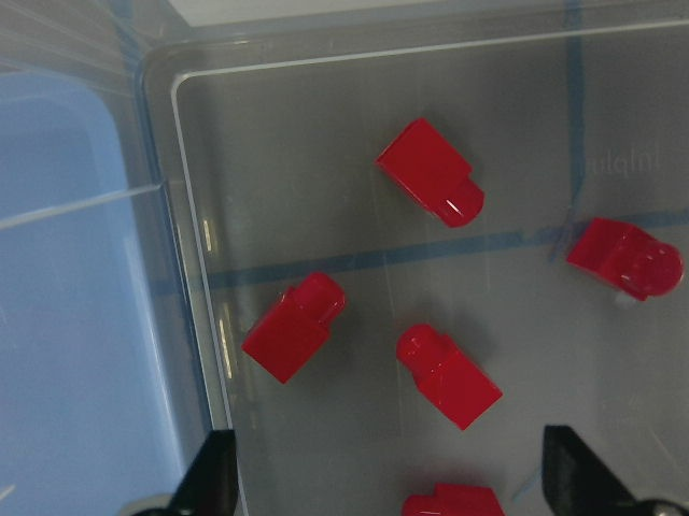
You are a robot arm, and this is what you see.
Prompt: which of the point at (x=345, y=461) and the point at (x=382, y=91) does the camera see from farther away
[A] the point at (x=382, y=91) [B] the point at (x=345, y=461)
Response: B

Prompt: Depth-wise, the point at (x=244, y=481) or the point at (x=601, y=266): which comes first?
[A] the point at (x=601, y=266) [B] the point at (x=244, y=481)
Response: A

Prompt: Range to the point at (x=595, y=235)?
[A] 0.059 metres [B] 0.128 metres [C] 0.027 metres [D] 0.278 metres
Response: D

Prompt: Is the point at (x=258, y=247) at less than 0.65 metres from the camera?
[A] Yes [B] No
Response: A

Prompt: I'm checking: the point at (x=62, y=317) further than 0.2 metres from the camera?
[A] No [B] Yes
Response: B

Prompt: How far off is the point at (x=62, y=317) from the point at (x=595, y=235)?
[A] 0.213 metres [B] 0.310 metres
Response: B

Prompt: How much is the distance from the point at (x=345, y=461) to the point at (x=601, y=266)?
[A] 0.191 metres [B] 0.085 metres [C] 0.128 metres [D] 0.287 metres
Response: A

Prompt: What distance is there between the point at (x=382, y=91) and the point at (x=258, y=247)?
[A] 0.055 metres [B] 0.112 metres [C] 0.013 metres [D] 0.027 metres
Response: B

